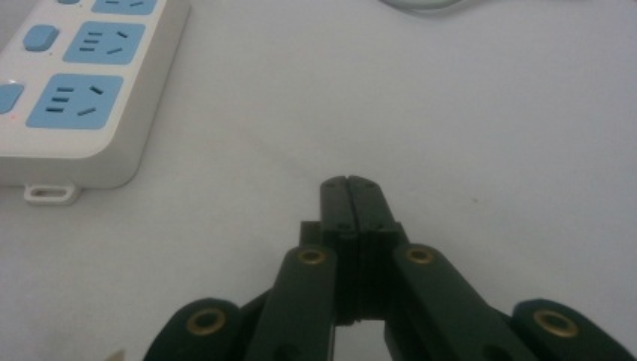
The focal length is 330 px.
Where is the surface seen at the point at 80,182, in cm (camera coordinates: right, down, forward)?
(-11.3, 0.1, 15.4)

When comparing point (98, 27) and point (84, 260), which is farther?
point (98, 27)

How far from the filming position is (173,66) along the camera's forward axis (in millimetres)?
207

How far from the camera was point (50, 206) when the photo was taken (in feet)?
0.51

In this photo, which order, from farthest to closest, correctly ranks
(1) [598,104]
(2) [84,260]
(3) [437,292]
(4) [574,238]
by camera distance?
1. (1) [598,104]
2. (4) [574,238]
3. (2) [84,260]
4. (3) [437,292]

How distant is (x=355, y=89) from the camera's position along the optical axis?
209 mm

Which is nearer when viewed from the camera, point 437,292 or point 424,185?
point 437,292

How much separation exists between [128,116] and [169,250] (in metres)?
0.07

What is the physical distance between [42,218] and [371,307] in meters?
0.16

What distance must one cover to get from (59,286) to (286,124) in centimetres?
13.1

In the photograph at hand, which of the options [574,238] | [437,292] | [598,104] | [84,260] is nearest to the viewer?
[437,292]

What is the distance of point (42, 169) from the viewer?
143mm

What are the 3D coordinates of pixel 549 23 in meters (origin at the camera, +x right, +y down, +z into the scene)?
(0.187, -0.127, 0.262)

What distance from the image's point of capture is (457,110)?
0.678ft

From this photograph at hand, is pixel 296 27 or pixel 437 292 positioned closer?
pixel 437 292

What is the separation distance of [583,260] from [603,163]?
0.07m

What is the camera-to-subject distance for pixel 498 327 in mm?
52

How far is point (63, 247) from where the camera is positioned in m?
0.15

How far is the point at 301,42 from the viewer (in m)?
0.23

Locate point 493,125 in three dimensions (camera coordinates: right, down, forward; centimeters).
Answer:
(11.0, -3.4, 20.3)

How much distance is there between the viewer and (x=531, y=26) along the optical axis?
258 mm

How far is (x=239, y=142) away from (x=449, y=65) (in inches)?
6.09

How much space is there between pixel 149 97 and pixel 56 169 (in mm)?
58
